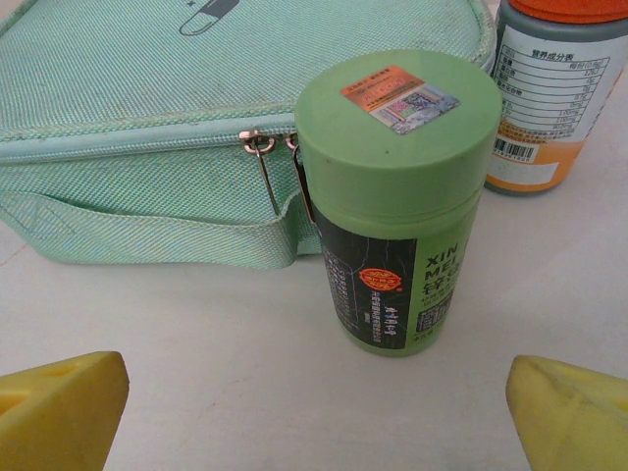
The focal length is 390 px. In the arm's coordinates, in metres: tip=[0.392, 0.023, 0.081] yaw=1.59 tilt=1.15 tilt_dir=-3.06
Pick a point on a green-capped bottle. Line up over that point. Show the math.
Green-capped bottle: at (397, 206)
Where the gripper would land: (339, 435)
Error right in the image: about 0.023 m
Error up in the image: about 0.028 m
Image right, in the arm's axes = (cos(yaw), sin(yaw)) = (cos(1.59), sin(1.59)) = (-0.019, 1.000)
Image up, in the arm's axes = (-sin(yaw), cos(yaw)) = (-1.000, -0.019)
Move = error right * image right + error up * image up = 0.023 * (-0.019, 1.000) + 0.028 * (-1.000, -0.019) = (-0.028, 0.022) m
Target = tip + move = (0.392, 0.023) + (-0.028, 0.022) = (0.364, 0.045) m
Distance to move = sqrt((-0.028)^2 + 0.022^2) = 0.036 m
Already lined up (within 0.02 m)? 0.036 >= 0.02, so no
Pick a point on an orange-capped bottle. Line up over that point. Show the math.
Orange-capped bottle: at (549, 88)
Where the gripper would land: (339, 435)
Error right in the image: about 0.095 m
Error up in the image: about 0.110 m
Image right, in the arm's axes = (cos(yaw), sin(yaw)) = (cos(1.59), sin(1.59)) = (-0.019, 1.000)
Image up, in the arm's axes = (-sin(yaw), cos(yaw)) = (-1.000, -0.019)
Move = error right * image right + error up * image up = 0.095 * (-0.019, 1.000) + 0.110 * (-1.000, -0.019) = (-0.112, 0.093) m
Target = tip + move = (0.392, 0.023) + (-0.112, 0.093) = (0.280, 0.116) m
Distance to move = sqrt((-0.112)^2 + 0.093^2) = 0.146 m
Already lined up (within 0.02 m)? 0.146 >= 0.02, so no
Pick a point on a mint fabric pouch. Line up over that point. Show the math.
Mint fabric pouch: at (148, 118)
Where the gripper would land: (339, 435)
Error right in the image: about -0.058 m
Error up in the image: about 0.086 m
Image right, in the arm's axes = (cos(yaw), sin(yaw)) = (cos(1.59), sin(1.59)) = (-0.019, 1.000)
Image up, in the arm's axes = (-sin(yaw), cos(yaw)) = (-1.000, -0.019)
Move = error right * image right + error up * image up = -0.058 * (-0.019, 1.000) + 0.086 * (-1.000, -0.019) = (-0.085, -0.060) m
Target = tip + move = (0.392, 0.023) + (-0.085, -0.060) = (0.307, -0.037) m
Distance to move = sqrt((-0.085)^2 + (-0.060)^2) = 0.104 m
Already lined up (within 0.02 m)? 0.104 >= 0.02, so no
